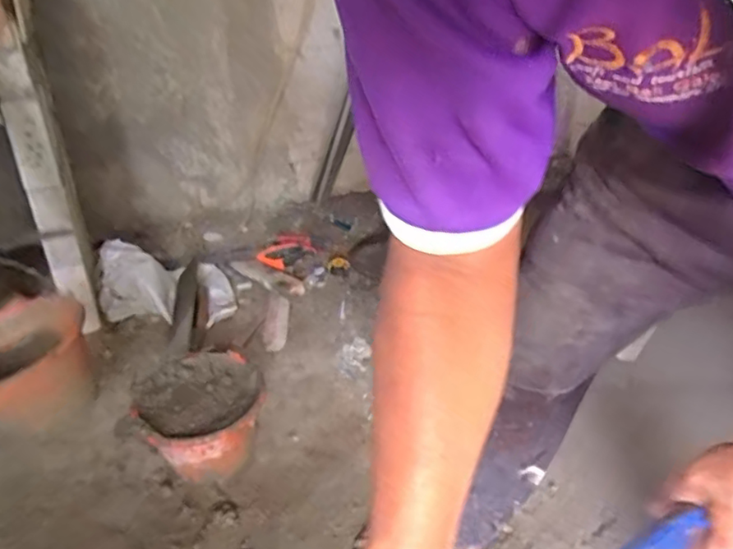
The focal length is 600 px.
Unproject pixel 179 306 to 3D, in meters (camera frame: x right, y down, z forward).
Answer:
(-0.461, 0.078, 1.482)

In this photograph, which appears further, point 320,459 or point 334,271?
point 334,271

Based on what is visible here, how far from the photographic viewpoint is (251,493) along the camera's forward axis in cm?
108.5

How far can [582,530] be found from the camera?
992 millimetres

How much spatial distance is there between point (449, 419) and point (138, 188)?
5.097 ft

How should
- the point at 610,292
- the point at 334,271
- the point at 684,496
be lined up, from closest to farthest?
the point at 684,496 → the point at 610,292 → the point at 334,271

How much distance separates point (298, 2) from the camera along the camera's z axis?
5.437ft

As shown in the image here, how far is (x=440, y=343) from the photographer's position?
0.373m

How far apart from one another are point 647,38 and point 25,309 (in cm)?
104.7

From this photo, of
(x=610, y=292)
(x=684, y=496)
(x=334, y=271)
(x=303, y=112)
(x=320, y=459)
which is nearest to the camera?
(x=684, y=496)

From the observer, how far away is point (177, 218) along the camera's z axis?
1826 mm

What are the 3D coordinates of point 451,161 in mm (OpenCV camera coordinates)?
(43, -57, 301)

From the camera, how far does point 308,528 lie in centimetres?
102.2

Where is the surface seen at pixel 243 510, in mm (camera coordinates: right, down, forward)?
(-214, 412, 1049)

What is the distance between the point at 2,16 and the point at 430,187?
38.65 inches

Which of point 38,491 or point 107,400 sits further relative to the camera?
point 107,400

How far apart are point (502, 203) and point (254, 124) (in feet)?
5.169

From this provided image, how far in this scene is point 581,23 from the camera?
24.8 cm

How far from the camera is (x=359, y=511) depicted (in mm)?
1037

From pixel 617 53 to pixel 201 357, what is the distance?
1.017 metres

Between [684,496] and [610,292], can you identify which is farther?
[610,292]

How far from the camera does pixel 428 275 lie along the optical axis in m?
0.375

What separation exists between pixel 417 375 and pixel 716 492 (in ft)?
0.818
